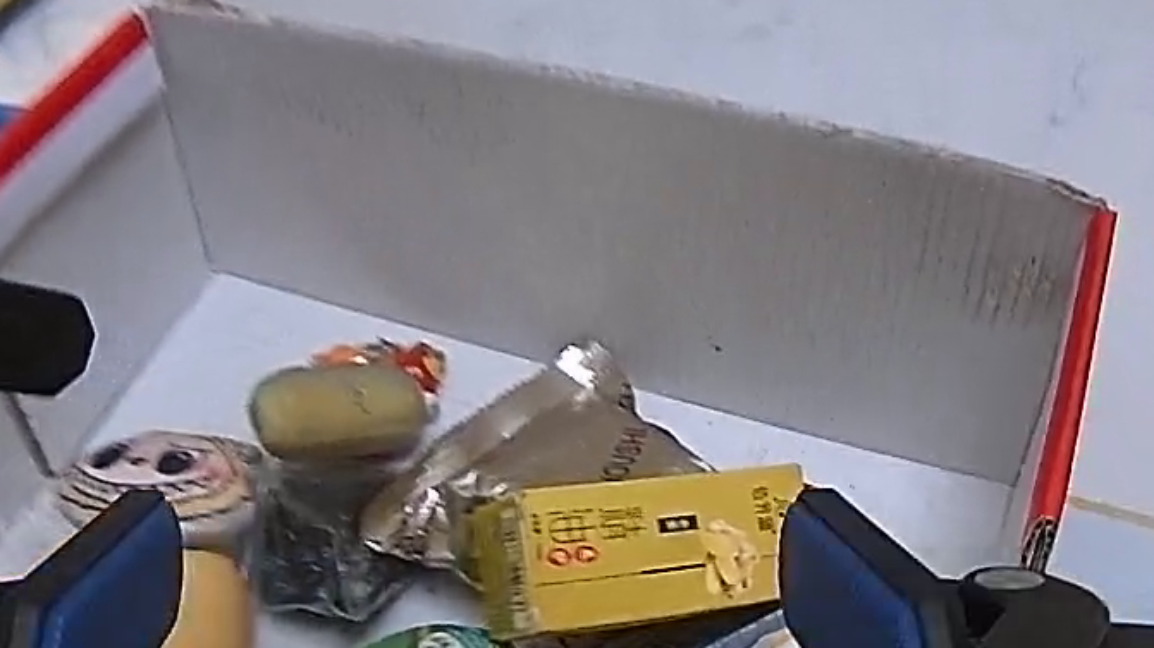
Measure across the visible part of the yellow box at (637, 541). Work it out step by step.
Physical size ≈ 3.1 cm
Endpoints: (631, 480), (646, 622)
Size in pixels = √((646 - 631)² + (622 - 480)²) = 143 px
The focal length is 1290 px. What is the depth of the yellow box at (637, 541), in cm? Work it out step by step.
Distance = focal length · physical size / size in pixels = 1290 · 3.1 / 143 = 28.0 cm
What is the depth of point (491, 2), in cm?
55.2
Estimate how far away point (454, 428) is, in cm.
34.7
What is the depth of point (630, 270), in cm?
35.3
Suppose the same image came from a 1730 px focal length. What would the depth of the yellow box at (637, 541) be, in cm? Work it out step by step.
Distance = focal length · physical size / size in pixels = 1730 · 3.1 / 143 = 37.5 cm
